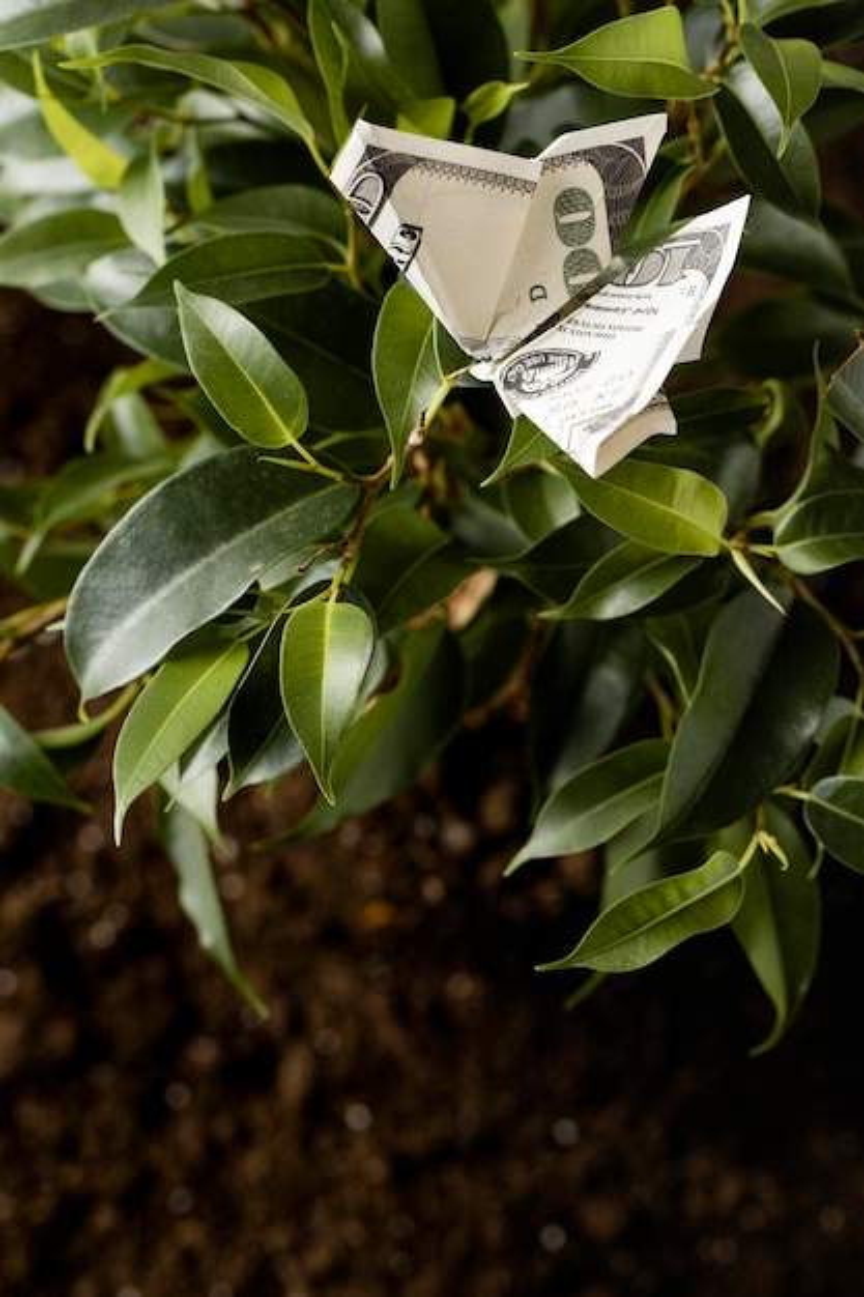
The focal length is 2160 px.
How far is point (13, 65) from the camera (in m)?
0.504
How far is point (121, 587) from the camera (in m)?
0.451
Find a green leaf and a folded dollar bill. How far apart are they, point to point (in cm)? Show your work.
Green leaf: at (191, 558), depth: about 45.0 cm
Folded dollar bill: at (548, 272), depth: about 43.6 cm
Gap across the image: about 9.3 cm
Depth gap = 45.0 - 43.6 = 1.4 cm
Total distance = sqrt(gap across the image^2 + depth gap^2) = sqrt(9.3^2 + 1.4^2) = 9.4 cm
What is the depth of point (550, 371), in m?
0.418
